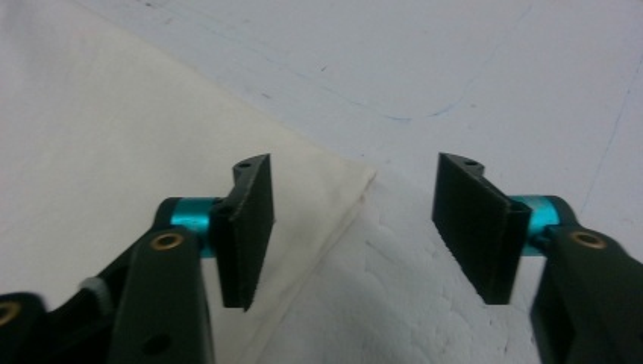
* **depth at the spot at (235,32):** 21.9 cm
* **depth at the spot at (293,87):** 18.8 cm
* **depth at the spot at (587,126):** 16.6 cm
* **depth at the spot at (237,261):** 7.2 cm
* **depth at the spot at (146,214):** 14.0 cm
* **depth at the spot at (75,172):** 15.4 cm
